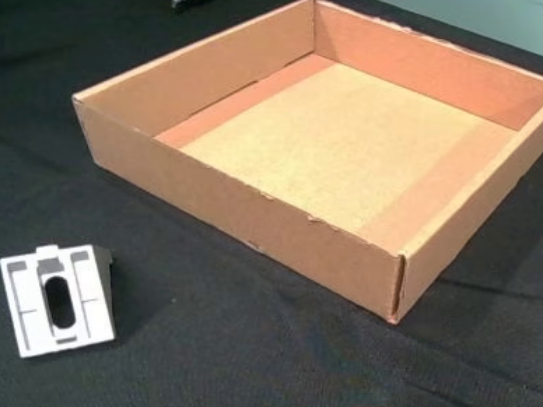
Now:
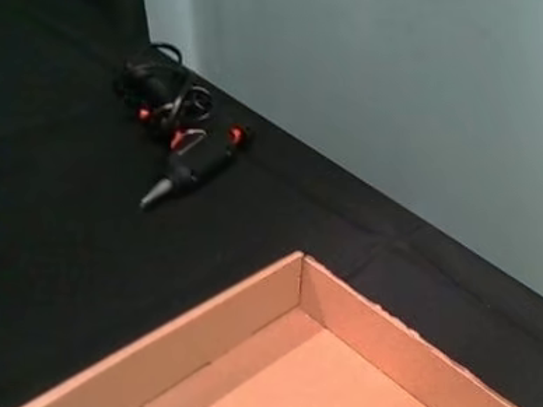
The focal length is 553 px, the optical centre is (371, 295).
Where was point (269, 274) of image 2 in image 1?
[290, 9]
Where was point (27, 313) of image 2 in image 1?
[109, 69]
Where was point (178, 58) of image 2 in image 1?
out of view
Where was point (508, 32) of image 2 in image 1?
out of view
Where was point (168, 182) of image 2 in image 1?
out of view
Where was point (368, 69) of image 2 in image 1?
out of view
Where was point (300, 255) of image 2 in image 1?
out of view
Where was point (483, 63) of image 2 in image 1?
out of view
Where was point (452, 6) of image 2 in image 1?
out of view
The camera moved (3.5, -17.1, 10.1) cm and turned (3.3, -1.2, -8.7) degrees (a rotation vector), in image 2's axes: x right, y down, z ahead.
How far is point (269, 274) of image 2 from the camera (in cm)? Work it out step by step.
In image 1: (290, 9)
Lens distortion: small
Without the rotation = (290, 9) rotated by (-3.3, 1.2, 8.7) degrees = (344, 41)
Parallax in y = 41 - 274 = -233 px
Pixels from centre = 41 - 295 = -254 px
Depth = (focal length * move down - pixels from centre * move ahead) / parallax = (553 * (-17.1) - (-254) * 10.1) / (-233) = (-9456.3 - (-2565.4)) / (-233) = -6890.9 / (-233) = 29.6 cm
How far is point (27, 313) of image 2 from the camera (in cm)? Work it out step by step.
In image 1: (109, 69)
Lens distortion: small
Without the rotation = (109, 69) rotated by (-3.3, 1.2, 8.7) degrees = (162, 72)
Parallax in y = 72 - 313 = -241 px
Pixels from centre = 72 - 295 = -223 px
Depth = (focal length * move down - pixels from centre * move ahead) / parallax = (553 * (-17.1) - (-223) * 10.1) / (-241) = (-9456.3 - (-2252.3)) / (-241) = -7204 / (-241) = 29.9 cm
